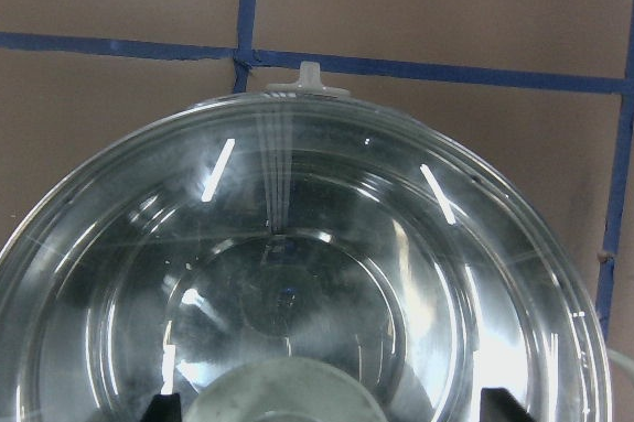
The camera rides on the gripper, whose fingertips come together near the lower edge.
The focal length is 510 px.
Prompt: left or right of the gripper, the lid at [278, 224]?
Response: left

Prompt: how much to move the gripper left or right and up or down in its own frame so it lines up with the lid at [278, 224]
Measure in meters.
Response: left 0.018 m, then up 0.044 m

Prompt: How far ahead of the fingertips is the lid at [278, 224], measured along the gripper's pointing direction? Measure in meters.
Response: 0.124 m

